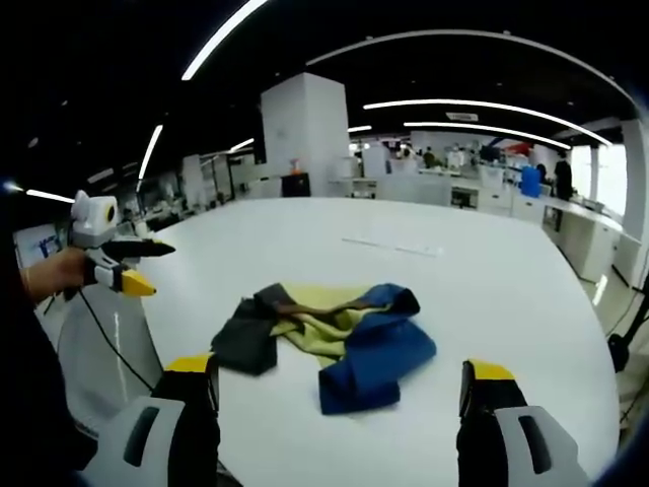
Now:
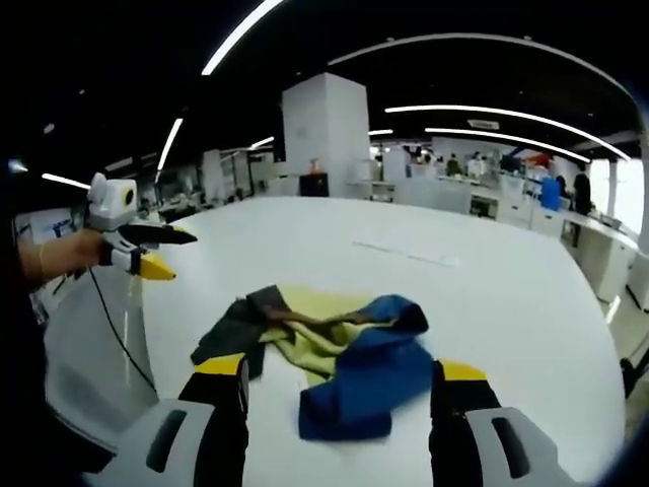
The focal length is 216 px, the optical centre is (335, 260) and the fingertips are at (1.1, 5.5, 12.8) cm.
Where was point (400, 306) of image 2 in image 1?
[394, 292]
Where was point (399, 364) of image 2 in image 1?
[398, 341]
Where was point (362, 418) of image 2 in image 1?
[374, 388]
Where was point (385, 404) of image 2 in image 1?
[391, 374]
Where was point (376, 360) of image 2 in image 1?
[378, 339]
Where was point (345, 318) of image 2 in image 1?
[347, 305]
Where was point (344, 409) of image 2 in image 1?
[358, 382]
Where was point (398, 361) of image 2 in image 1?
[396, 338]
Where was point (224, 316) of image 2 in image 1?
[233, 315]
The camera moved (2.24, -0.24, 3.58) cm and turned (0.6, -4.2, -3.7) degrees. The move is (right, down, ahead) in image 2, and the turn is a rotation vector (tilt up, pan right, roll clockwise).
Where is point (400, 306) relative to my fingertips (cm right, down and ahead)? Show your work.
Match in image 1: (394, 292)
Lens distortion: small
With the camera's turn undone = (394, 292) rotated by (-0.6, 4.2, 3.7) degrees = (409, 299)
Shift in x = 409 − 400 = 9 px, too small to triangulate
Estimated depth ≈ 26.3 cm
Right of the camera ≈ 8.2 cm
Down from the camera ≈ 5.8 cm
From the fingertips = (right, down, depth) − fingertips = (8.2, 5.8, 26.3) − (1.1, 5.5, 12.8) = (7.1, 0.3, 13.5) cm
Would the fingertips close on that exact spot? no
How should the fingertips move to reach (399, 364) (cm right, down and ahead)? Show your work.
Match in image 1: (398, 341)
Lens distortion: too large to triangulate
Estimated depth ≈ 20.8 cm
Right of the camera ≈ 6.9 cm
Down from the camera ≈ 11.3 cm
From the fingertips = (right, down, depth) − fingertips = (6.9, 11.3, 20.8) − (1.1, 5.5, 12.8) = (5.8, 5.8, 8.0) cm
Would the fingertips close on that exact spot? no
